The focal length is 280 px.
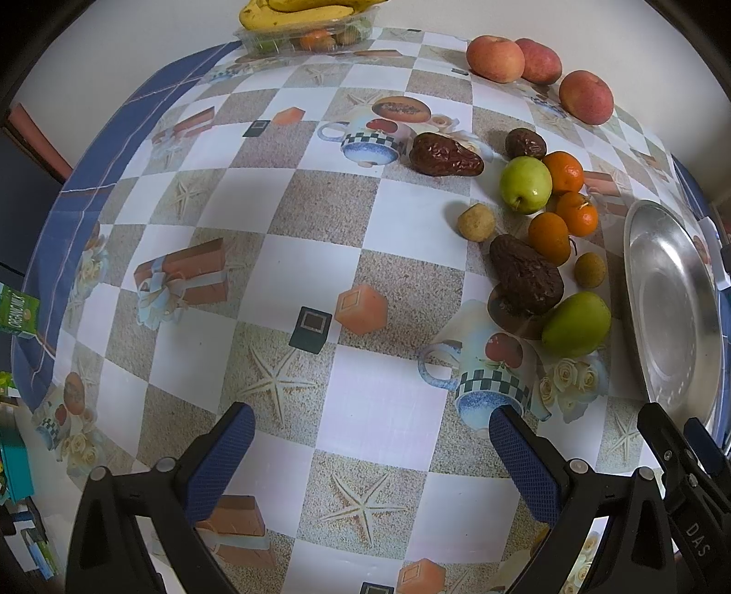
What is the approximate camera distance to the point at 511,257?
0.509ft

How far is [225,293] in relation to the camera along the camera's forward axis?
0.172 meters

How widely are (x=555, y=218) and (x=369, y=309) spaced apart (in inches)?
5.39

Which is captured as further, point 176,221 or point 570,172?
point 176,221

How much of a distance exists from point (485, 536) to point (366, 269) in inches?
7.57

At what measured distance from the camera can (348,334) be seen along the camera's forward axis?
0.529 ft

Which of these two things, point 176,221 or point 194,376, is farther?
point 176,221

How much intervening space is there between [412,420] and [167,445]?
171mm

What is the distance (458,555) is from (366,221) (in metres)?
0.232

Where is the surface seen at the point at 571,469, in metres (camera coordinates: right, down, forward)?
(0.061, 0.049, 0.054)

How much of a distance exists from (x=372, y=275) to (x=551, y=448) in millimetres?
134

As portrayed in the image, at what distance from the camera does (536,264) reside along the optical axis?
145mm

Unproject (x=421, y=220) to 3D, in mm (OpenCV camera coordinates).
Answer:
(38, -52, 184)

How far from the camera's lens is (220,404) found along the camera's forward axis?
5.93 inches

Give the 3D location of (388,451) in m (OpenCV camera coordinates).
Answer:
(0.013, 0.086, 0.141)

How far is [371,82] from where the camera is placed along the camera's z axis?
23.5cm

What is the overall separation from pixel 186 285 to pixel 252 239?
0.059m

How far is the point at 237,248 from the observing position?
18.2 cm

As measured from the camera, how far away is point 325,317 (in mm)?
165

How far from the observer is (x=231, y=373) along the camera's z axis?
6.16 inches

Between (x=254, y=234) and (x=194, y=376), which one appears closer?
(x=194, y=376)

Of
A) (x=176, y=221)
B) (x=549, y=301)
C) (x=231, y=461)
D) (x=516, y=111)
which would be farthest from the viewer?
(x=516, y=111)

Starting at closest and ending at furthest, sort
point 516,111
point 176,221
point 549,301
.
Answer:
point 549,301, point 176,221, point 516,111
